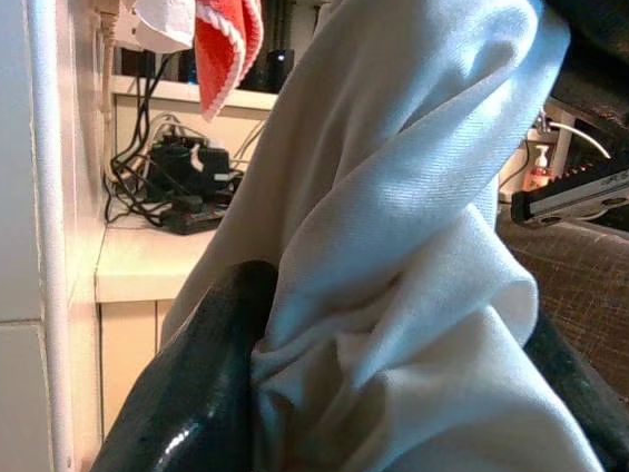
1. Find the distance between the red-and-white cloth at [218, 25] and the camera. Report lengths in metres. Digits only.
0.353
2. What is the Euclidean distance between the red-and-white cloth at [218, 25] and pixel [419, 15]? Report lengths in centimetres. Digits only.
33.4
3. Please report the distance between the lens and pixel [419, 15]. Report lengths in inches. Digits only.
2.4
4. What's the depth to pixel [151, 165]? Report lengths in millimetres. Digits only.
795
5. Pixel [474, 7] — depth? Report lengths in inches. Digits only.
2.3
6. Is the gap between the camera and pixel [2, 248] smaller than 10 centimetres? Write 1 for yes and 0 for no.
0
